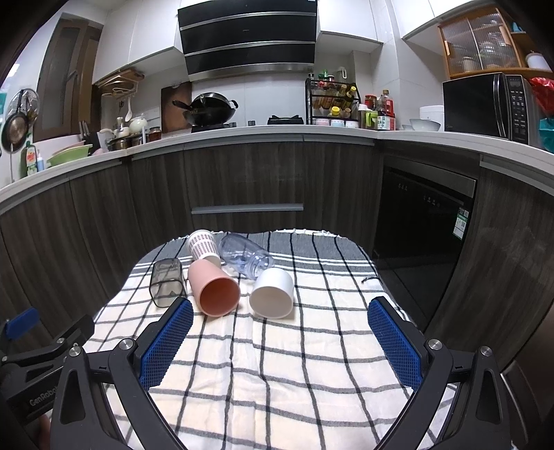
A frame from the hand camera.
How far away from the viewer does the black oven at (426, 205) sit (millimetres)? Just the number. 627
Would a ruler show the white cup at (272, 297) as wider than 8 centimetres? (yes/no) no
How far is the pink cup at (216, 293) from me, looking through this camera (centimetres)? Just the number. 36.1
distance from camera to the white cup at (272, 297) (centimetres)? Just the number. 31.4
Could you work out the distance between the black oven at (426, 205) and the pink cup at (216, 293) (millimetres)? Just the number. 721
